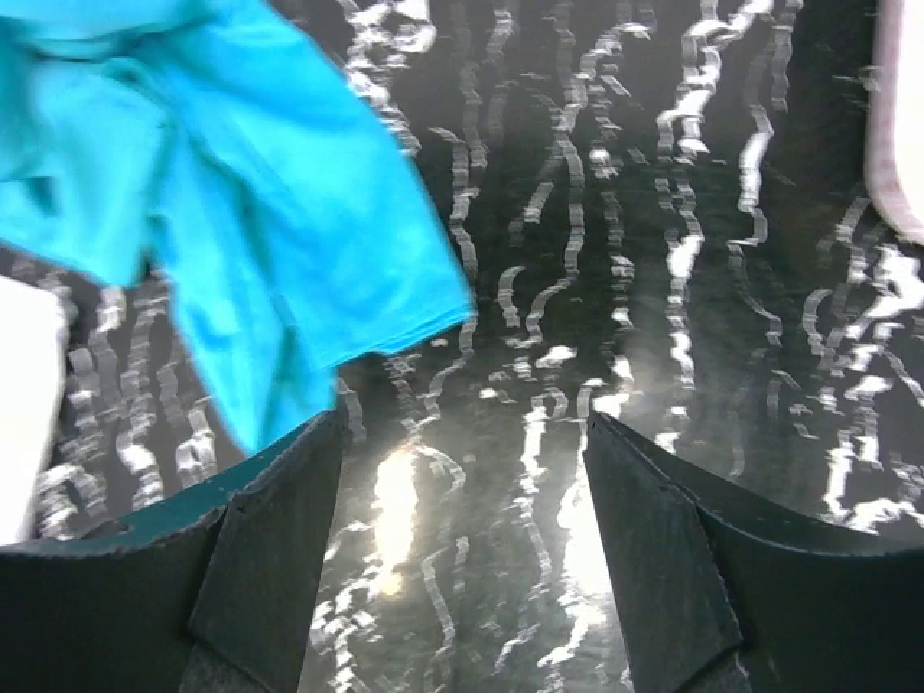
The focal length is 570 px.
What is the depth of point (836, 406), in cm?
34.6
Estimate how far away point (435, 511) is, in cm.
40.2
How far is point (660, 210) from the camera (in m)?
0.359
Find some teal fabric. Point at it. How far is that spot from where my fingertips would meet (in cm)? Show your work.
Where the fingertips would meet: pixel (461, 426), depth ≈ 14.9 cm
Teal fabric: pixel (181, 133), depth ≈ 38.8 cm
Ahead = object depth - fingertip depth = 38.8 - 14.9 = 23.9 cm
Right of the fingertips ≈ -19.7 cm
Down from the fingertips ≈ -17.1 cm
Distance = √(ahead² + right² + down²) = √(23.9² + (-19.7)² + (-17.1)²) = 35.4 cm
